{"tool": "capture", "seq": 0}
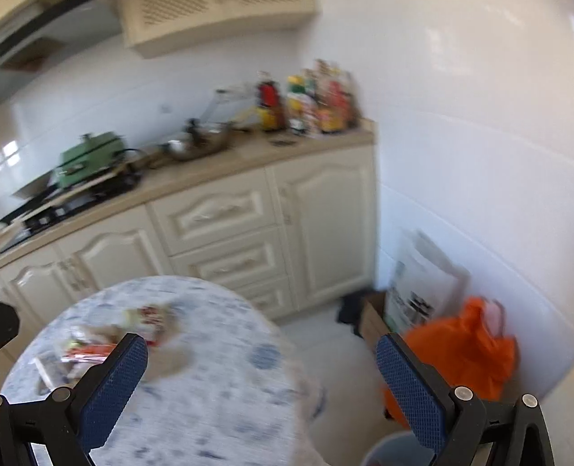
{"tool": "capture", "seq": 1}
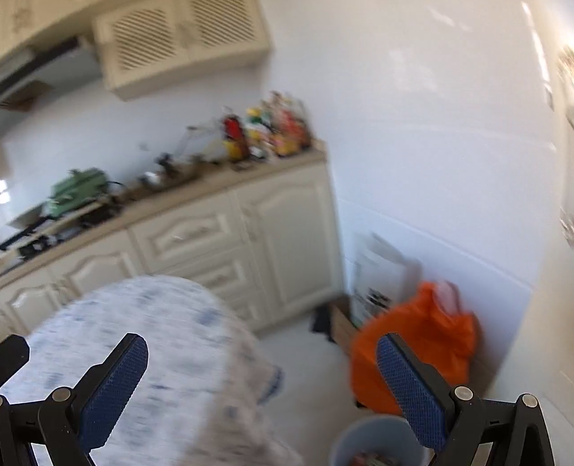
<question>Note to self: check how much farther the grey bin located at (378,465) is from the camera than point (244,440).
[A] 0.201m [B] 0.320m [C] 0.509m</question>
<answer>[B]</answer>
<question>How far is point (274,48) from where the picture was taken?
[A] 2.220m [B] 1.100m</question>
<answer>[B]</answer>
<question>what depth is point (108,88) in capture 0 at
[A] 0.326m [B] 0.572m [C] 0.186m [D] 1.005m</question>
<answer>[D]</answer>
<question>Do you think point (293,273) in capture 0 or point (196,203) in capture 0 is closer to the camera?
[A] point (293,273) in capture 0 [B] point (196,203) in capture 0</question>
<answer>[B]</answer>
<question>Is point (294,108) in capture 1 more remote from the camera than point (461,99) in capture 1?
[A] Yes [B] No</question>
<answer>[A]</answer>
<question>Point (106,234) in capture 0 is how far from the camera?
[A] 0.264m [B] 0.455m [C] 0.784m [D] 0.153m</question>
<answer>[C]</answer>
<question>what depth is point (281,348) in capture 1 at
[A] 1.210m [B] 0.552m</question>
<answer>[A]</answer>
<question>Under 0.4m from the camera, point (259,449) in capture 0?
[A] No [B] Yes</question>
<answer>[B]</answer>
